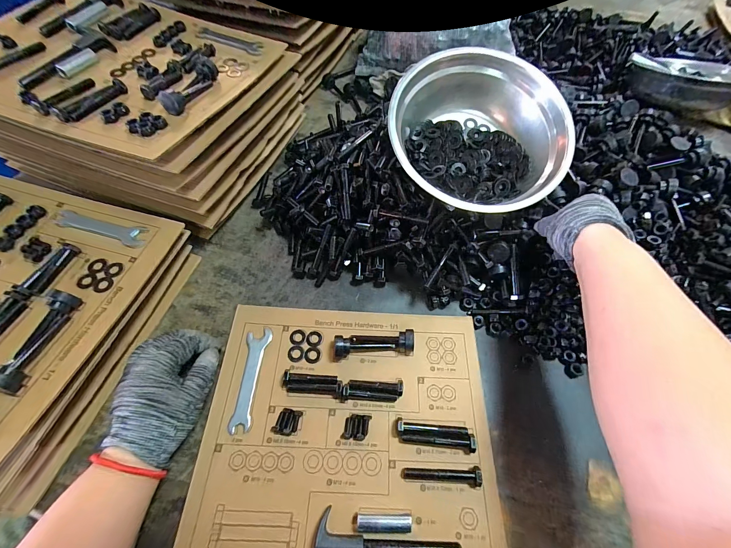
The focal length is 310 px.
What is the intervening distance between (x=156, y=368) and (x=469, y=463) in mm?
323

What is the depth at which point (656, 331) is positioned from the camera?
226 millimetres

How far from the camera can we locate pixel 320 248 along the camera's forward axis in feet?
1.40

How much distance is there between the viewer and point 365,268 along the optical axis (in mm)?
424

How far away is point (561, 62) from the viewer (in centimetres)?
72.3

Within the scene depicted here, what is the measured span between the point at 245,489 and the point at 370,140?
0.43 meters

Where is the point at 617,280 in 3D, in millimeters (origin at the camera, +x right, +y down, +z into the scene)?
(208, 6, 257)

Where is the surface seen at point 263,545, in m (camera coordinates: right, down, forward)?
(-0.093, 0.248, 0.285)

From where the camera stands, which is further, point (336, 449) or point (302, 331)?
point (302, 331)

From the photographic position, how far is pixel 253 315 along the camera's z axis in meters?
0.39

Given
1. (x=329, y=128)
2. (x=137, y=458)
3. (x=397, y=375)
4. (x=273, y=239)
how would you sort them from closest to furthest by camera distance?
(x=137, y=458)
(x=397, y=375)
(x=273, y=239)
(x=329, y=128)

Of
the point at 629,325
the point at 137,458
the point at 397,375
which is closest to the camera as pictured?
the point at 629,325

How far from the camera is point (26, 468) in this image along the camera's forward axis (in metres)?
0.28

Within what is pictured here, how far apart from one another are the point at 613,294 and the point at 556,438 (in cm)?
18.6

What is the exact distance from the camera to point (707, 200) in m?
0.44

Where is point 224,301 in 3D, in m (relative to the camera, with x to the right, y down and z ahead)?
(-0.186, 0.036, 0.411)

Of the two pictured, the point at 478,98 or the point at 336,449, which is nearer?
the point at 336,449

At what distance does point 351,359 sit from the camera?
0.37 metres

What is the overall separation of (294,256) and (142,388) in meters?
0.23

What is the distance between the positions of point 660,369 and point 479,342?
194 mm

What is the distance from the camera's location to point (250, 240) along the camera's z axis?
46.0 cm

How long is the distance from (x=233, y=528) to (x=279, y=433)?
85 mm

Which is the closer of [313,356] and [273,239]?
[313,356]
